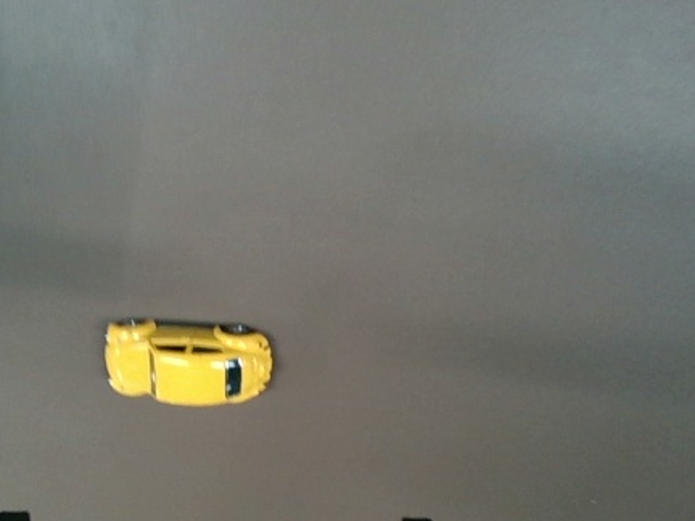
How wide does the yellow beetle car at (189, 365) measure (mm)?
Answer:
52 millimeters
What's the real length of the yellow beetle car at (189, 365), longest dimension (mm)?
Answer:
107 millimeters
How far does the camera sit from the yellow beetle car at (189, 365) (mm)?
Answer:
376 millimeters
